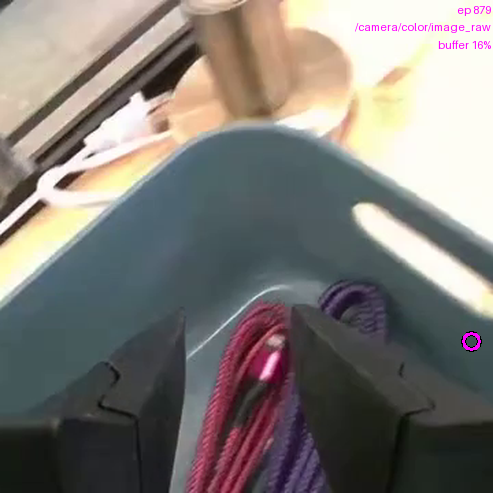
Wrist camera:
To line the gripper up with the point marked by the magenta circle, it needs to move 6.5 centimeters right.
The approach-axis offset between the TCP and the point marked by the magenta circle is 1.0 centimeters.
